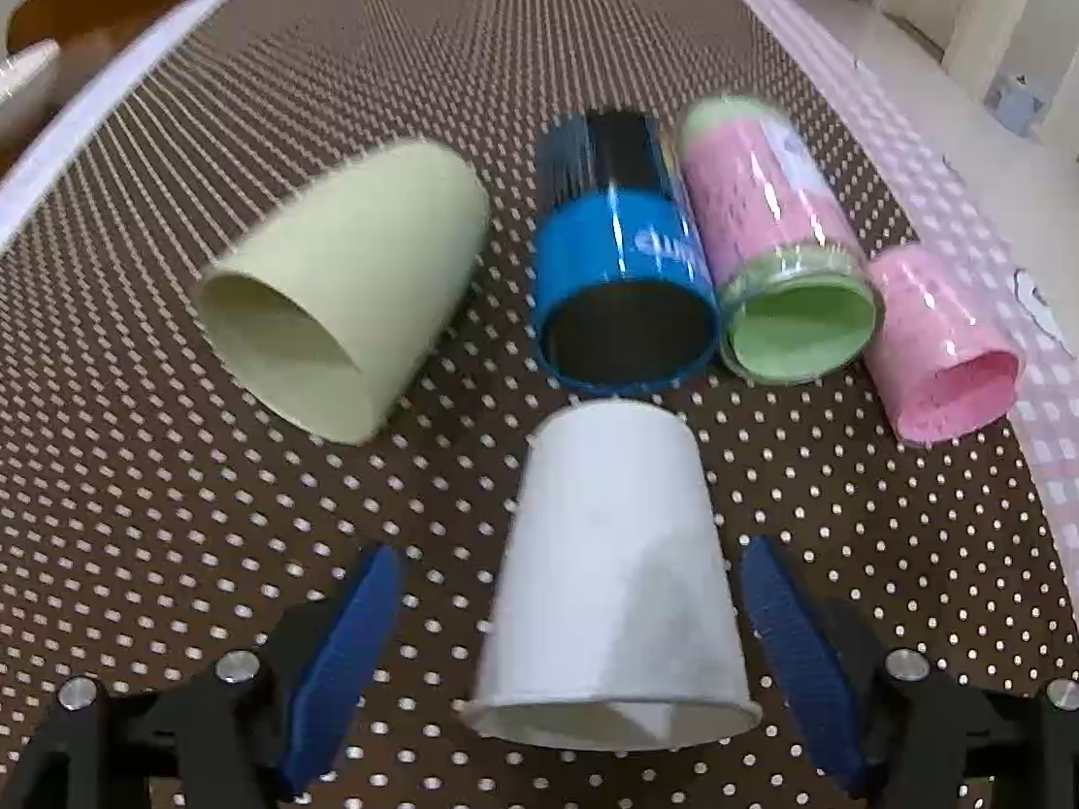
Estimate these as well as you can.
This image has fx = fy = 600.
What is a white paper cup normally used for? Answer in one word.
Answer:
Drinking
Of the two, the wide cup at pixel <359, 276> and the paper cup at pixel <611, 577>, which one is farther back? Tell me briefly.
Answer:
That would be the wide cup.
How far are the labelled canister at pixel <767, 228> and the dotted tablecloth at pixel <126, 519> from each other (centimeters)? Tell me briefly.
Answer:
I get 26.7 centimeters.
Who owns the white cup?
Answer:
The photo can't show who owns the white cup.
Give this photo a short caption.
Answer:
Cups and containers on a dotted tablecloth
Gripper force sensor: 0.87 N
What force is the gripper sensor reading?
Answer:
The gripper force sensor reads 0.87 N.
